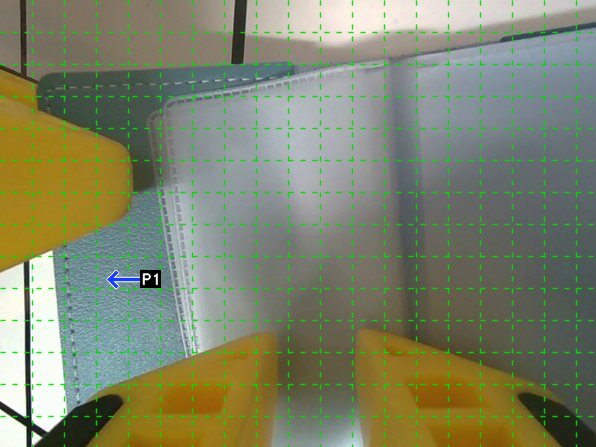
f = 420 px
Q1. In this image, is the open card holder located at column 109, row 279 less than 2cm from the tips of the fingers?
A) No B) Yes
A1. A

